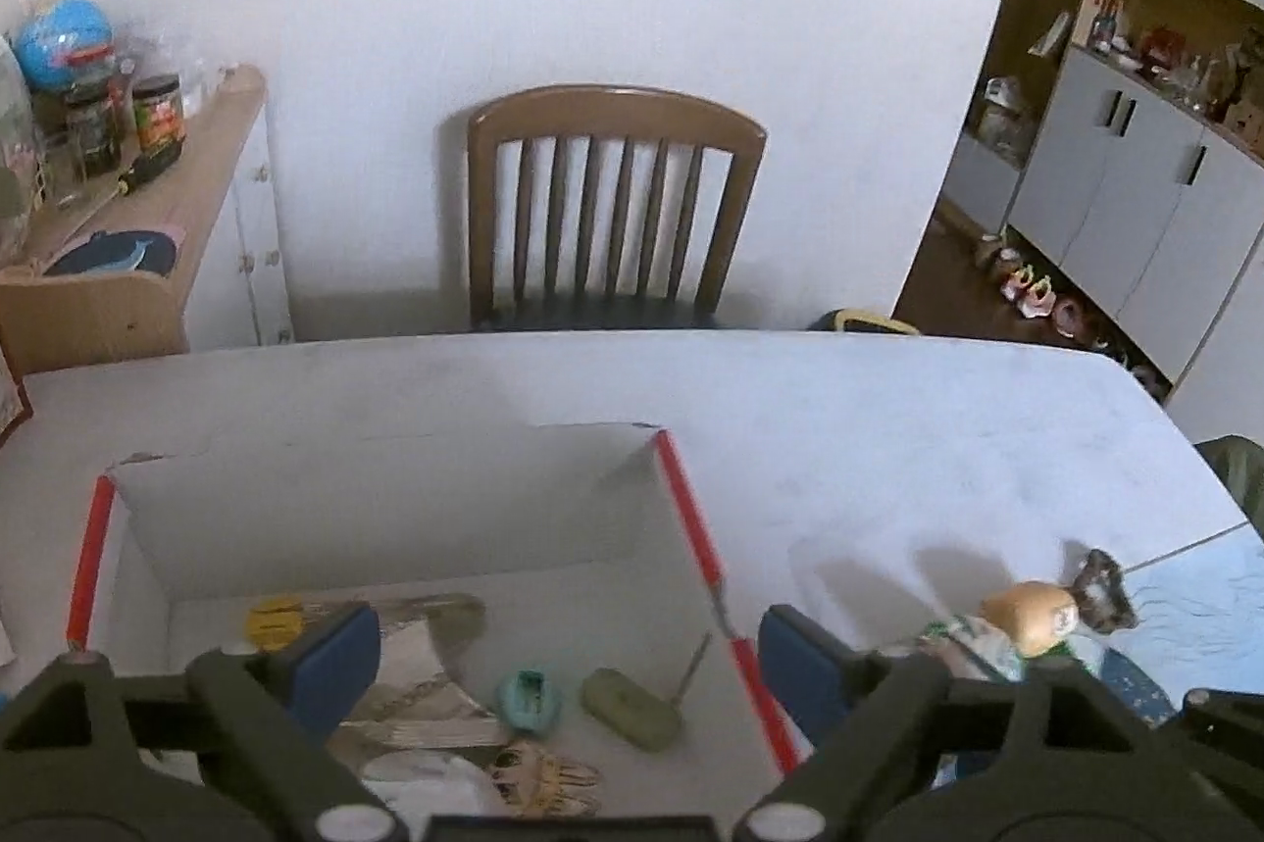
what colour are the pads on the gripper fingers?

The gripper pads are dark blue.

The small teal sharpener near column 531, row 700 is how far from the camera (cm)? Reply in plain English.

34.2 centimetres or so.

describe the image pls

A two-fingered gripper is over a white table, with an open box of assorted small items in front of it and a room with furniture behind.

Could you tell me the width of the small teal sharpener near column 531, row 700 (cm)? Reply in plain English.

Roughly 3.1 centimetres.

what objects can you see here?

A white table with an open box of small items on it, a wooden chair, a shelf with jars, some cabinets and shoes on the floor.

